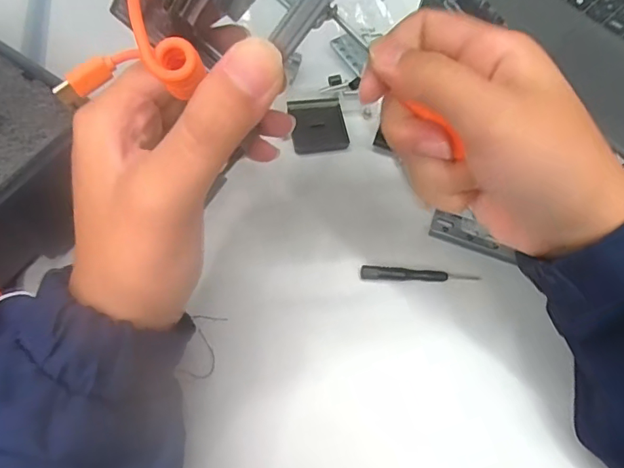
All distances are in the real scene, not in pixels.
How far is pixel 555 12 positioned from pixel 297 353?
34.9 cm

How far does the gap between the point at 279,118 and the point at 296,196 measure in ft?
0.27

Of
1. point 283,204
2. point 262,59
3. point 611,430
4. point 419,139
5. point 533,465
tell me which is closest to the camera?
point 262,59

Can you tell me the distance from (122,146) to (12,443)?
0.10 meters

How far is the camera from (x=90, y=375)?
0.16 meters

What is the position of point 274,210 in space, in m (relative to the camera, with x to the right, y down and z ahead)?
(-0.024, -0.015, 0.303)

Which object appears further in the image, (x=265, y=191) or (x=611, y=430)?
(x=265, y=191)

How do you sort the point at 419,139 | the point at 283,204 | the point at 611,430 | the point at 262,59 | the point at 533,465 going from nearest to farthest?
the point at 262,59 → the point at 419,139 → the point at 611,430 → the point at 533,465 → the point at 283,204

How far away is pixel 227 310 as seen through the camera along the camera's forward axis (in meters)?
0.27

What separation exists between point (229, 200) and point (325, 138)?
0.08 metres

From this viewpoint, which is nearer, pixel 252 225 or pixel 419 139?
pixel 419 139

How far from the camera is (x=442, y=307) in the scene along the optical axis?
0.28m

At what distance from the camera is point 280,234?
297 mm

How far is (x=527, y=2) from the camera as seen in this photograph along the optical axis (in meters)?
0.40

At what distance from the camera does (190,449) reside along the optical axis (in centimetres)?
23.5

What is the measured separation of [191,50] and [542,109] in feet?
0.41

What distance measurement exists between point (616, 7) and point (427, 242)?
28.2cm

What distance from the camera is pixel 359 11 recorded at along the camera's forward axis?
361mm

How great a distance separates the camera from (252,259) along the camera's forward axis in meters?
0.29

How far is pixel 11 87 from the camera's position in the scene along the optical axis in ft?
0.76

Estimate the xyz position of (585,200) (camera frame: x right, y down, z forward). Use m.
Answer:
(0.101, -0.012, 0.177)

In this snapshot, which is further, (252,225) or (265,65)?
(252,225)

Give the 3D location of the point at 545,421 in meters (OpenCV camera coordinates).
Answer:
(0.126, 0.101, 0.260)
